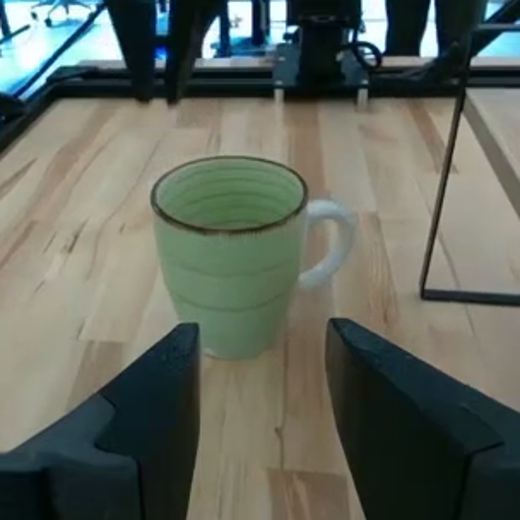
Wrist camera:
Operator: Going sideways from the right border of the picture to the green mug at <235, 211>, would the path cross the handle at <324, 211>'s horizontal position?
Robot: Yes
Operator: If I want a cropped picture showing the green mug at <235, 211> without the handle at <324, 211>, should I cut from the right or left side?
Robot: Right
